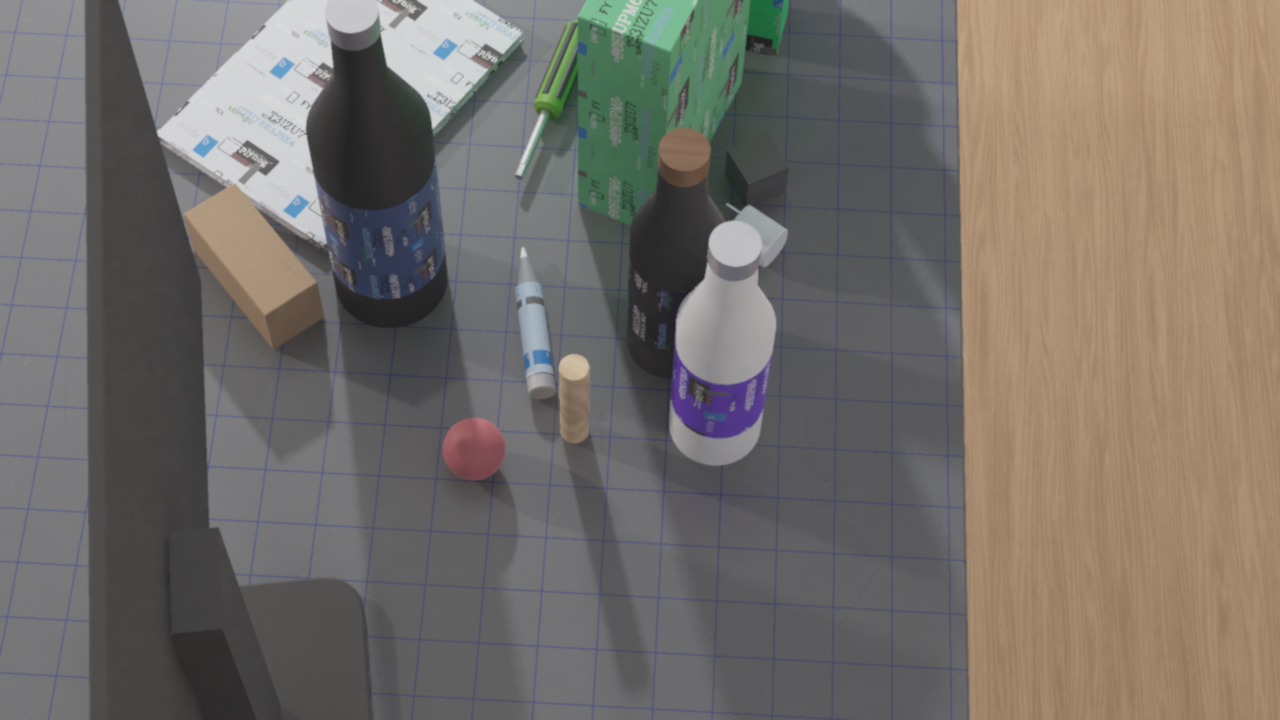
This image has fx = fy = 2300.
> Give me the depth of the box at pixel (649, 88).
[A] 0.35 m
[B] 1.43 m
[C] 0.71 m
B
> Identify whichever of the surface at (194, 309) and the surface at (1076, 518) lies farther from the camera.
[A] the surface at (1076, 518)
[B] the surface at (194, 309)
A
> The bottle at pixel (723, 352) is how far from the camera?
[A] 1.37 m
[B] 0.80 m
A
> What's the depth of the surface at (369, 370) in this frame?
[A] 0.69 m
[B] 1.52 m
B
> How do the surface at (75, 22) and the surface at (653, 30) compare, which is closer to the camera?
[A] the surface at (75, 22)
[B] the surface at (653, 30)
B
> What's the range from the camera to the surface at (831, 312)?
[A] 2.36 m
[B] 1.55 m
B
